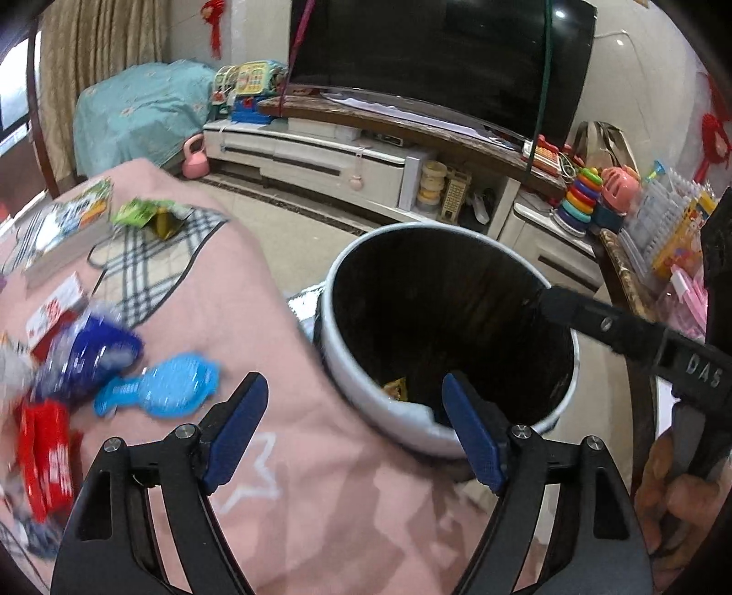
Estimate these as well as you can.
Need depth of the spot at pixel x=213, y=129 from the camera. 1.171m.
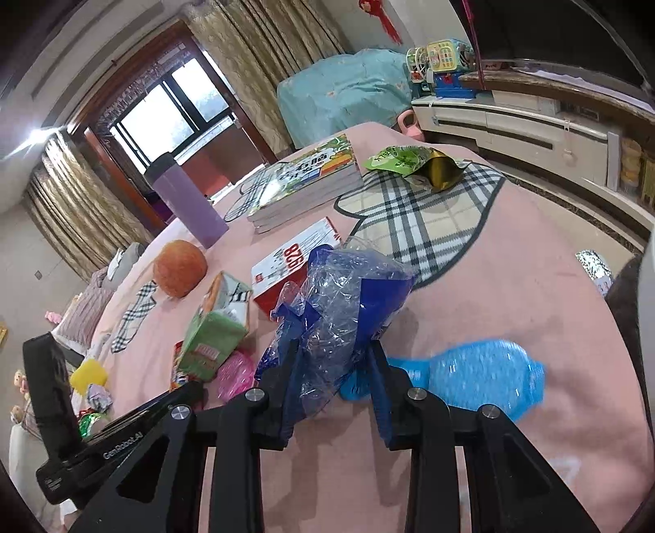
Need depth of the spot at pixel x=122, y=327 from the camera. 0.415m.
